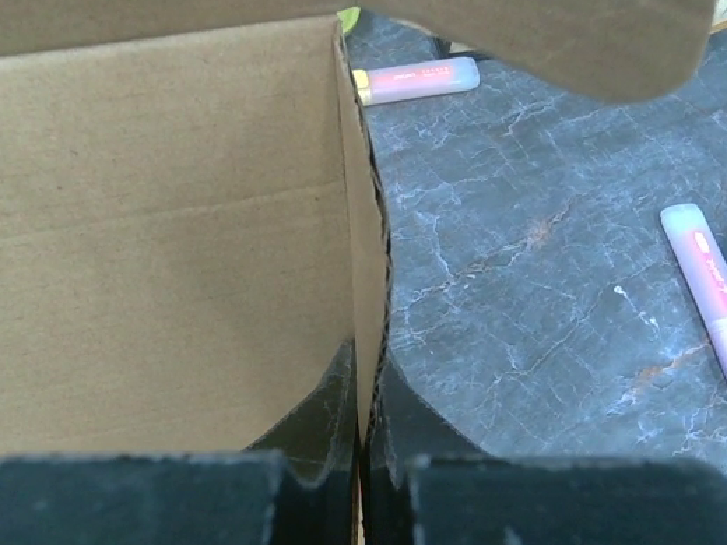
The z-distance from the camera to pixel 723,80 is 37.0 cm.
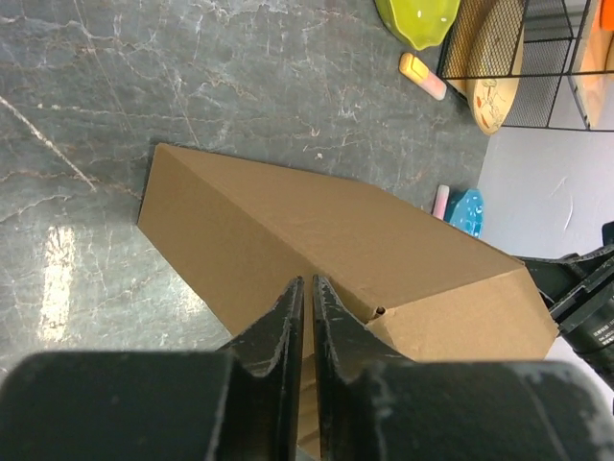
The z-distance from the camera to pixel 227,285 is 18.6 cm.
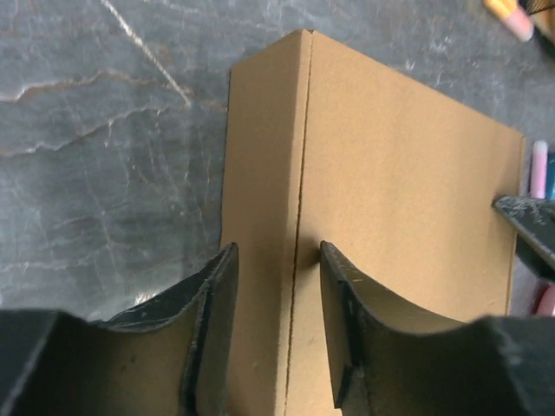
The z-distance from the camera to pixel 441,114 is 20.6 cm.
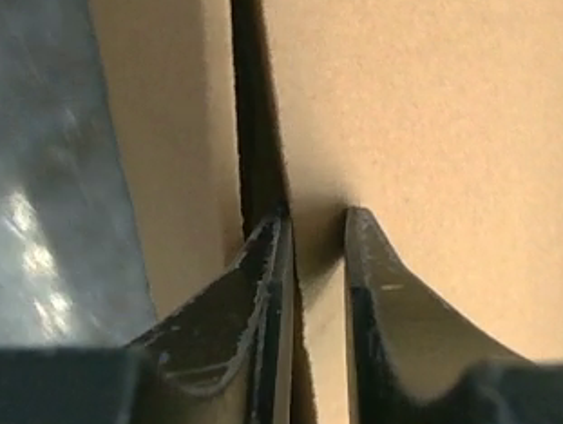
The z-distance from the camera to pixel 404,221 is 15.8 cm.
